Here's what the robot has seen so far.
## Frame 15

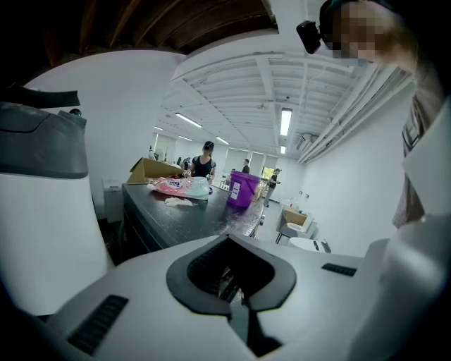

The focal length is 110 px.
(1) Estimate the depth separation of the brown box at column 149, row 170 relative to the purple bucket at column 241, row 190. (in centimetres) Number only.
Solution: 35.0
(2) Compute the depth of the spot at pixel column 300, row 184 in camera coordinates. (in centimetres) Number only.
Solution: 405.8
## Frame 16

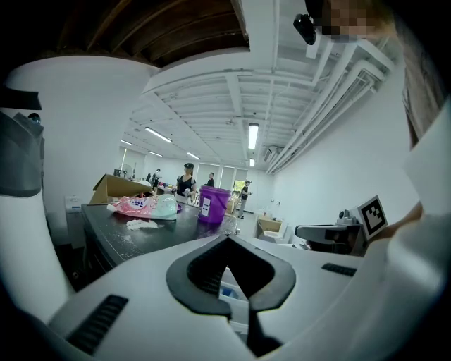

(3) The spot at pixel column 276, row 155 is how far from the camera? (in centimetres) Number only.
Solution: 314.2
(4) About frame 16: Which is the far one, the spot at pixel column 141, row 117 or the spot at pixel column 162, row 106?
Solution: spot at pixel column 141, row 117
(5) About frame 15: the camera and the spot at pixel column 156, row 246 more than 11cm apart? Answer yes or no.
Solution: Yes.
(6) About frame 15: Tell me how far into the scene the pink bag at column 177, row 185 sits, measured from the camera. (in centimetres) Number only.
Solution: 43.9
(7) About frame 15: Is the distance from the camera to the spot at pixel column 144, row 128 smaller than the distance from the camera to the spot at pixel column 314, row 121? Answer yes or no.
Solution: Yes.
